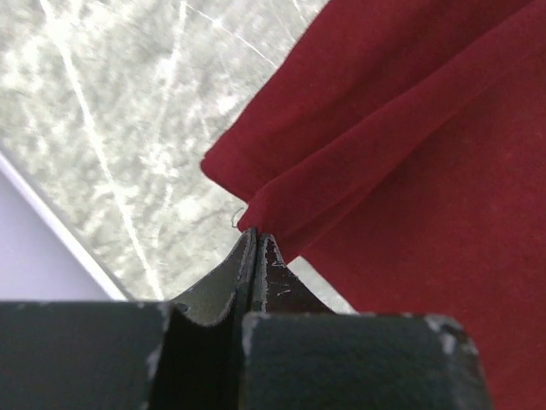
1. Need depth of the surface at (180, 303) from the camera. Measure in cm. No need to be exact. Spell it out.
eight centimetres
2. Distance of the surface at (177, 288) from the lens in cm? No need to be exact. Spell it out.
twenty-six centimetres
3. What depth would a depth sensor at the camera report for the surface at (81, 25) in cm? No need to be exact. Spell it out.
twenty-two centimetres
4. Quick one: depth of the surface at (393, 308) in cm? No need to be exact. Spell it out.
twenty-three centimetres
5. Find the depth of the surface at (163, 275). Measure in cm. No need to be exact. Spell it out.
twenty-five centimetres
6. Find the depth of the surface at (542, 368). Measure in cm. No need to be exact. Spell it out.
twenty-two centimetres
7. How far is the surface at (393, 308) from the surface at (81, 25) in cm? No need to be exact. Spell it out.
twenty-five centimetres
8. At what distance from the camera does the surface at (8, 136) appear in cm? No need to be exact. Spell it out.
twenty-five centimetres
